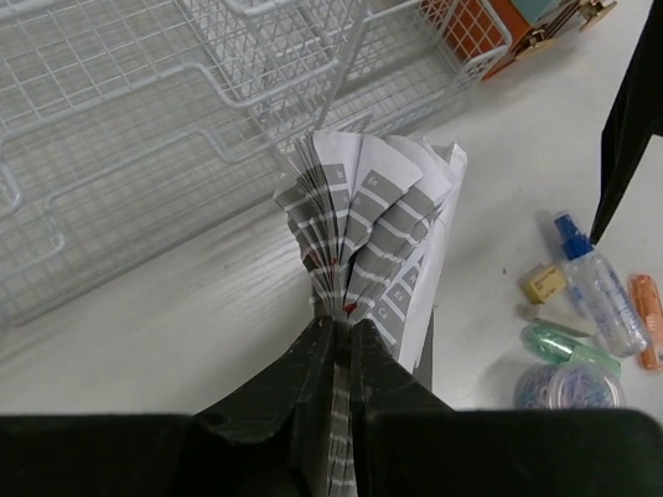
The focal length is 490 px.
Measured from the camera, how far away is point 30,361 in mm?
314

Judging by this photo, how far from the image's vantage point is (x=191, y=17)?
404 millimetres

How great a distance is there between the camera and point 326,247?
0.469 feet

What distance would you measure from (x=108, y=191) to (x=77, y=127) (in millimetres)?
53

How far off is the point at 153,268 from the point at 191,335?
0.178 feet

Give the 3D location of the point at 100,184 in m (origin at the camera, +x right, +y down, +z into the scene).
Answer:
(-0.162, -0.045, 0.354)

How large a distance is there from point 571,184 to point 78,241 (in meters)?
0.410

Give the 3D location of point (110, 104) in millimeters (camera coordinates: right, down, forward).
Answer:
(-162, -106, 372)

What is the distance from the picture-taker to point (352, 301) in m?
0.142

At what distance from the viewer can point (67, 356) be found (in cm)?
31.9

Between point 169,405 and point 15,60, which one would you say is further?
point 15,60

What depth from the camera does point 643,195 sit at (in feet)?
1.484

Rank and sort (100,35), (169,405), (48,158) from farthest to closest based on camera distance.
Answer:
1. (100,35)
2. (48,158)
3. (169,405)

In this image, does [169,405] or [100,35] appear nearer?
[169,405]

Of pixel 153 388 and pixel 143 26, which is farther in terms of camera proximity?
pixel 143 26

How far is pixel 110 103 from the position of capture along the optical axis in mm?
372

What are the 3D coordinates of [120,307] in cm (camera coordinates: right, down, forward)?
(-14.2, 4.0, 33.3)

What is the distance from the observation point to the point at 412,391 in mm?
85

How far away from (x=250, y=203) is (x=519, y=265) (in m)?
0.228

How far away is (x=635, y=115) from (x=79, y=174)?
34.5 centimetres

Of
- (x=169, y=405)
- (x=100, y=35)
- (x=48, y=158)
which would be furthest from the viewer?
(x=100, y=35)

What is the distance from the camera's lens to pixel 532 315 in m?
0.384

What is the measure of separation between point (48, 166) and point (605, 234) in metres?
0.457
